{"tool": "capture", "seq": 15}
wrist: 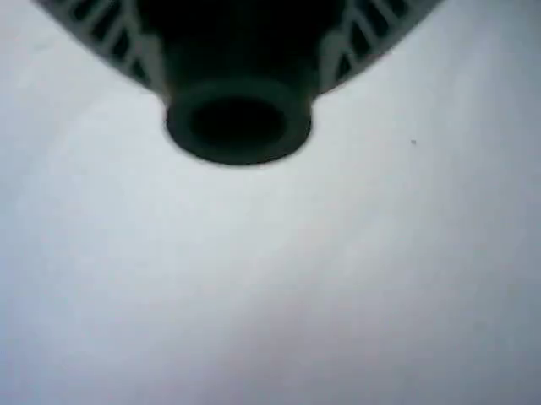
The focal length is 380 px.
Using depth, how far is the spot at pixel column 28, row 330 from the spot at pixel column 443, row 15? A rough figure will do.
Roughly 11 in.
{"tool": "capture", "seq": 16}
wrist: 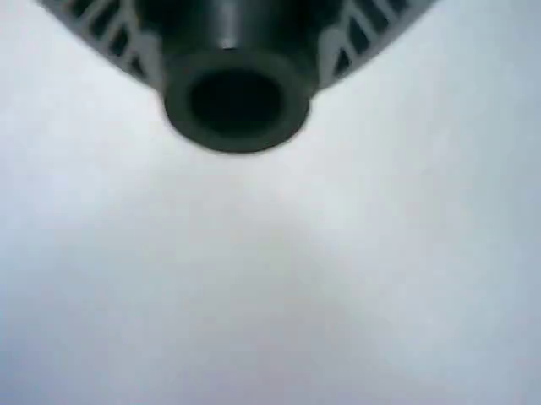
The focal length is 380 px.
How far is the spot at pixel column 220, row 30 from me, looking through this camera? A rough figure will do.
About 4 in from the camera.
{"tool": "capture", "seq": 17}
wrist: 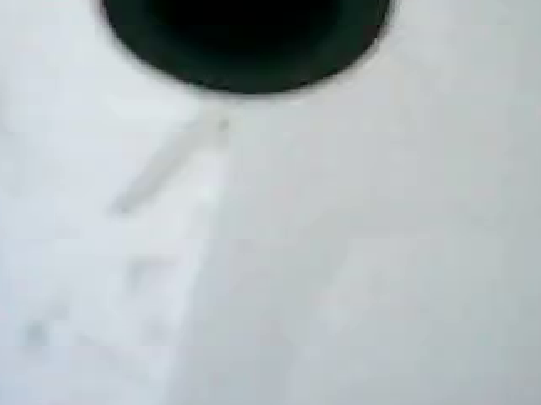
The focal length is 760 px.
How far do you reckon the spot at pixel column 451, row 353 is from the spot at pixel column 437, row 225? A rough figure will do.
roughly 2 in
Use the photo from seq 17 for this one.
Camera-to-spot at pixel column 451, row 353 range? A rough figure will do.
Around 10 in.
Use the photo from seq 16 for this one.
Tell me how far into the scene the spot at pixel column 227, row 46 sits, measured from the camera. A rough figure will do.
Roughly 4 in.
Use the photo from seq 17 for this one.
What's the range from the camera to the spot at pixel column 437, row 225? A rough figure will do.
Its depth is about 9 in.
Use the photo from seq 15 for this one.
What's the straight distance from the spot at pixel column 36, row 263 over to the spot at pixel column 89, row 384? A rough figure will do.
Estimated: 3 in.
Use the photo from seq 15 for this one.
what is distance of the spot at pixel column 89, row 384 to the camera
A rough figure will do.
Somewhere near 9 in.
